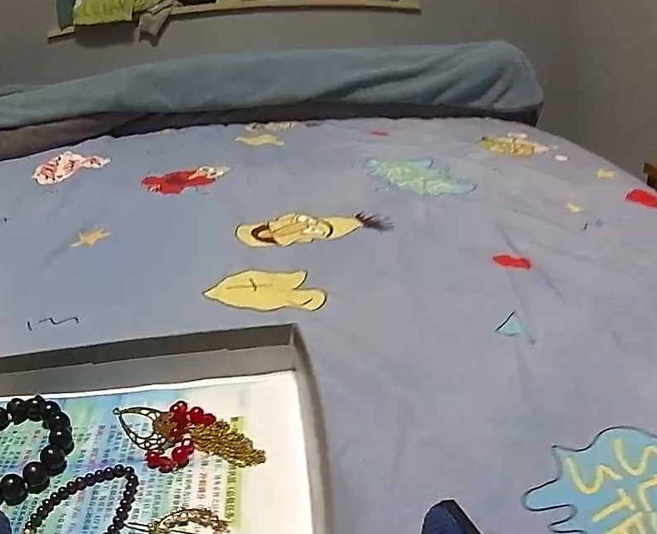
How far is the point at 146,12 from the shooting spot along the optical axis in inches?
74.93

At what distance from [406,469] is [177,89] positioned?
1.028m

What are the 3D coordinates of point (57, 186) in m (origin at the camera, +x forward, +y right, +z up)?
(0.759, -0.437, 0.150)

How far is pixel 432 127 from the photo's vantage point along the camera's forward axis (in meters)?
1.007

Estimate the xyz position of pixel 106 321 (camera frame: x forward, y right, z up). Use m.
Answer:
(0.381, -0.177, -0.041)

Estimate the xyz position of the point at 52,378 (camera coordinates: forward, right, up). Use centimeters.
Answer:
(29.4, -17.9, -6.9)

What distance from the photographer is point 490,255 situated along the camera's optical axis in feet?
1.566

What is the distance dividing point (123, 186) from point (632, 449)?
2.357 ft

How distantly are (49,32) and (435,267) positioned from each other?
2183mm

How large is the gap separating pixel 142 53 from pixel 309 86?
1.314 meters

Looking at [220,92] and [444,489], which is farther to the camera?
[220,92]

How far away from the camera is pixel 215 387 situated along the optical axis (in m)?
0.302

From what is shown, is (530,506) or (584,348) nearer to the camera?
(530,506)

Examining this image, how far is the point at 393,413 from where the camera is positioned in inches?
11.10

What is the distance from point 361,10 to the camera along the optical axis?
2.085 m

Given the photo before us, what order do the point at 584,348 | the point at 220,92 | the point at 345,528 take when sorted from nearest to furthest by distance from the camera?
the point at 345,528 → the point at 584,348 → the point at 220,92

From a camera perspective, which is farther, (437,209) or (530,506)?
(437,209)

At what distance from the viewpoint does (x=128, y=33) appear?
1966 millimetres

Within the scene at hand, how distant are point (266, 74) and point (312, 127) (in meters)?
0.195

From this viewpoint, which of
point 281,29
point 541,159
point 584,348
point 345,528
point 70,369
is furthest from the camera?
point 281,29

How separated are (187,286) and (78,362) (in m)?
0.146

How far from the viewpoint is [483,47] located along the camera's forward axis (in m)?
1.112

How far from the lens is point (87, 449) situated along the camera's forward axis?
256 mm
